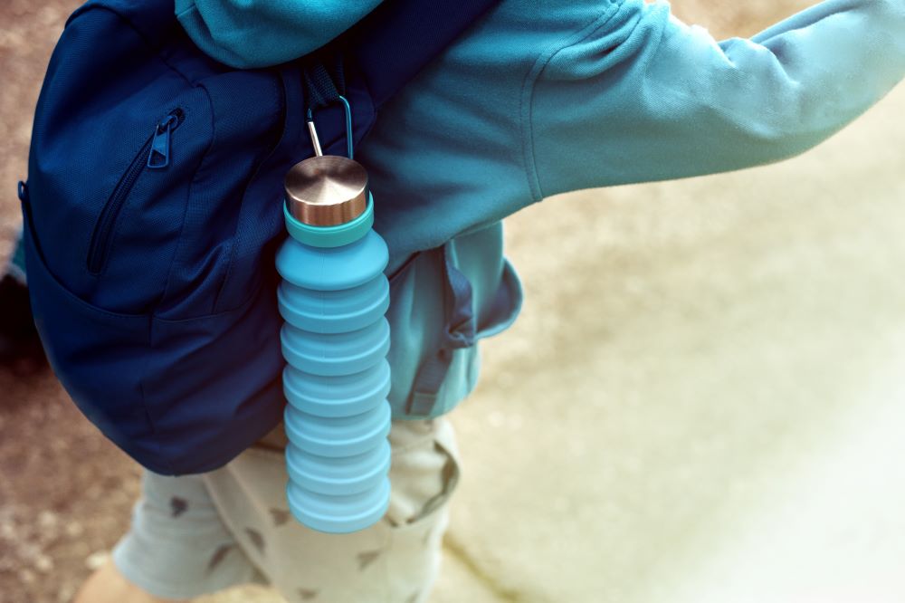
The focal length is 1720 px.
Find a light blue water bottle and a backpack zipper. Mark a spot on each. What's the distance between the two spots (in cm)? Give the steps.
Light blue water bottle: at (335, 346), depth ~ 109.0 cm
Backpack zipper: at (128, 181), depth ~ 102.4 cm
Gap in the image plane ~ 15.5 cm
Depth gap = 109.0 - 102.4 = 6.6 cm
Distance = sqrt(gap in the image plane**2 + depth gap**2) = sqrt(15.5**2 + 6.6**2) = 16.8 cm
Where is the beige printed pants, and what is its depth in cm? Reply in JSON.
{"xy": [284, 549], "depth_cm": 130.2}
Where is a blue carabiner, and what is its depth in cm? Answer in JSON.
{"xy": [347, 129], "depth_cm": 104.8}
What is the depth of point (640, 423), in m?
1.791
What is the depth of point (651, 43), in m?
1.024
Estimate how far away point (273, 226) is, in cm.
105.8
